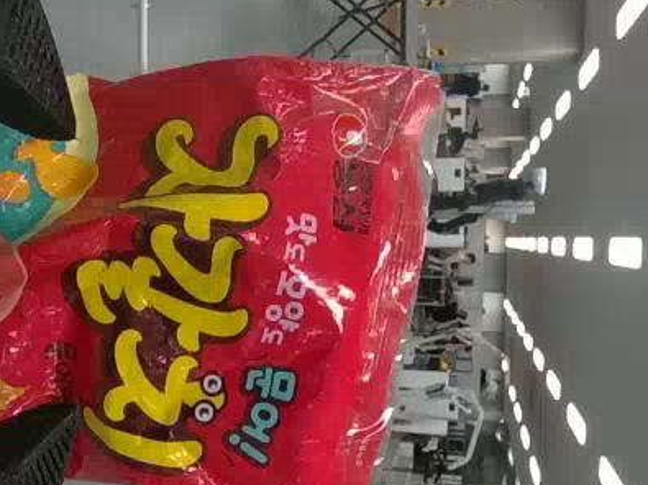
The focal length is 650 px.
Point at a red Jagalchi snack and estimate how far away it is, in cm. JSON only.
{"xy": [217, 303], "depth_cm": 19.7}
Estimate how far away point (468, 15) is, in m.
6.015
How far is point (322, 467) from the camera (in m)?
0.206
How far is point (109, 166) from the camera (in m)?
0.215
